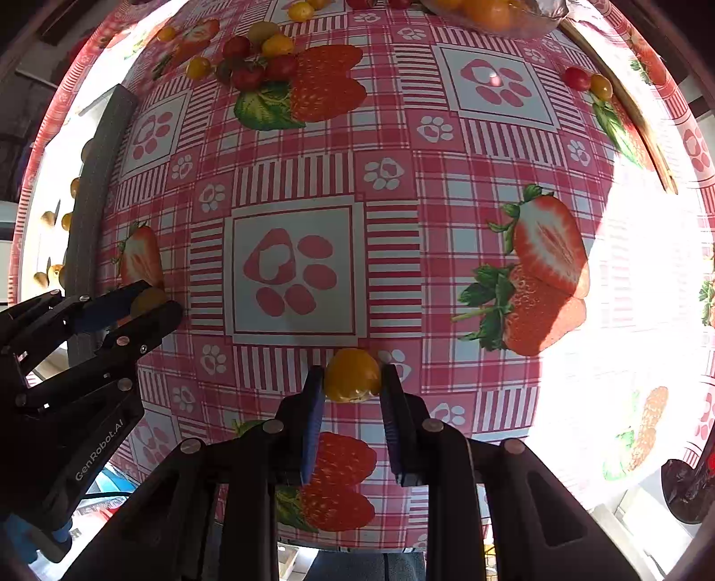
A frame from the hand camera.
Quick check: width of the shiny yellow-orange tomato at (351,374), in cm?

2.3 centimetres

The shiny yellow-orange tomato at (351,374) — depth?
Options: 10.6 centimetres | 21.5 centimetres | 43.3 centimetres

10.6 centimetres

